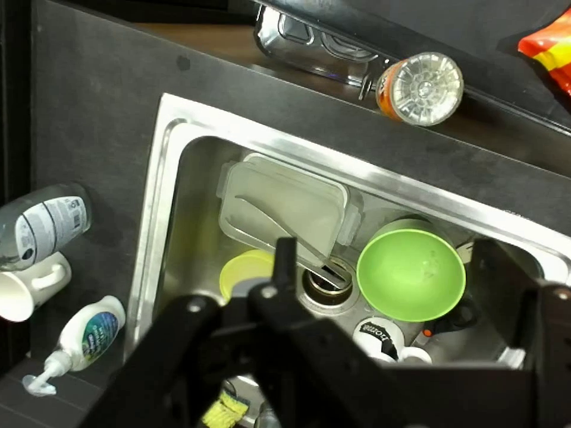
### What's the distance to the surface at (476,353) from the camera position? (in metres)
About 0.675 metres.

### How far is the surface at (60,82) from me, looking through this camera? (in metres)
About 0.592 metres.

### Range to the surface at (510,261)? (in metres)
About 0.140 metres.

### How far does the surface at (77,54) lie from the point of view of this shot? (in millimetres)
About 566 millimetres.

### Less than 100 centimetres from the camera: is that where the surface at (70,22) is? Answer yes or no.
Yes.

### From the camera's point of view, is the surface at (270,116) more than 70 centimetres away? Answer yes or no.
No.

